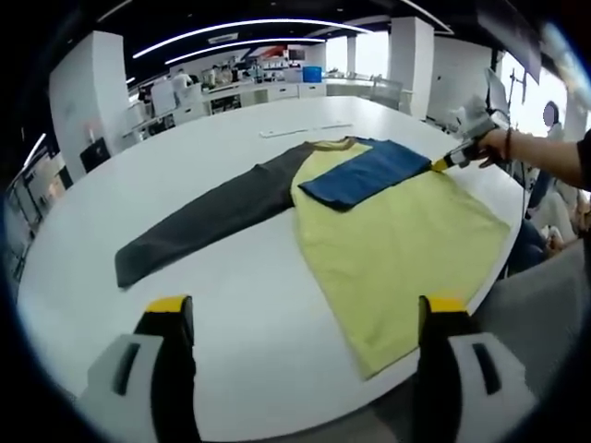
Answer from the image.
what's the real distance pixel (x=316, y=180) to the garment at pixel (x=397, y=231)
15.7 centimetres
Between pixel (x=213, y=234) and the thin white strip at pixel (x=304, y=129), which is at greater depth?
The thin white strip at pixel (x=304, y=129)
